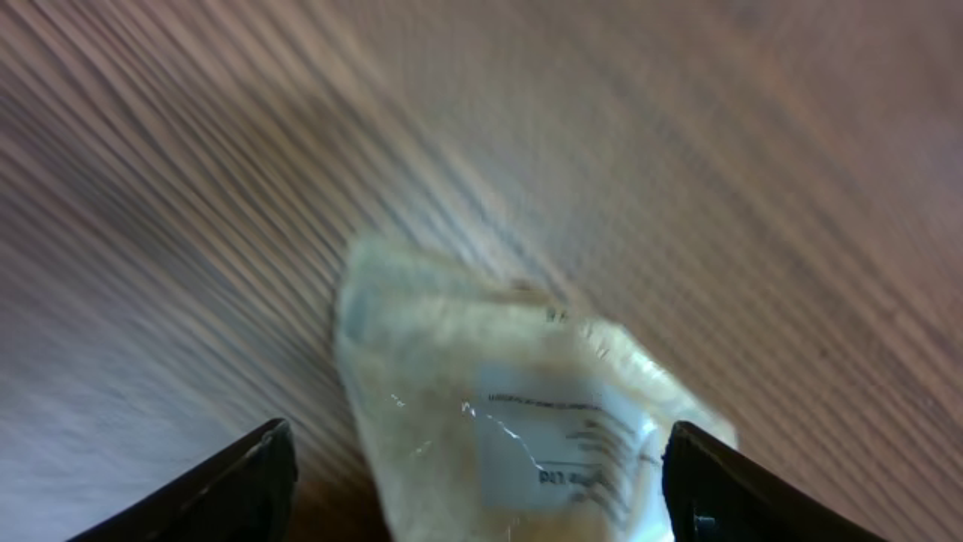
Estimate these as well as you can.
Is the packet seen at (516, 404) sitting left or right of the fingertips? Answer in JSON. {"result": "right"}
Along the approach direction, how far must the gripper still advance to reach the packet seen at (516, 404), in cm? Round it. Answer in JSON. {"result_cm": 6}
